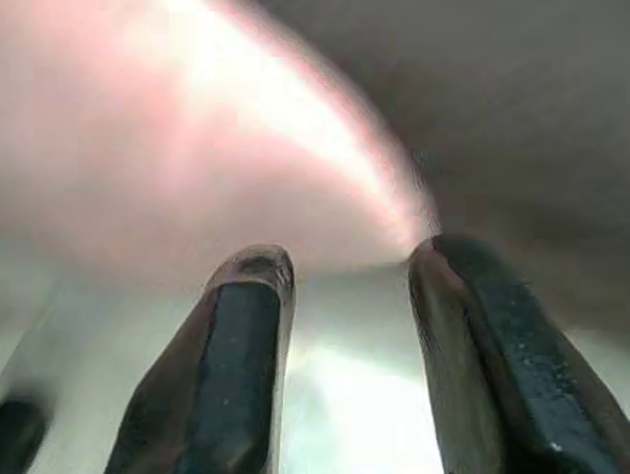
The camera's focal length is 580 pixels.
Which is more close to camera, the spot at pixel [543, 356] or the spot at pixel [248, 258]?
The spot at pixel [543, 356].
Find the distance between the spot at pixel [494, 363] and the camera.
Around 6.3 cm.
Could you tell me how far apart the spot at pixel [543, 356] and the spot at pixel [492, 308] really are?
Around 0.9 cm.
Camera-to-spot at pixel [492, 308] range?
Around 7.0 cm.
Do you think the spot at pixel [458, 246] or the spot at pixel [485, 357] is closer to the camera?
The spot at pixel [485, 357].
How far does the spot at pixel [127, 417] lie from the point of view of this shot?
Around 6.3 cm.
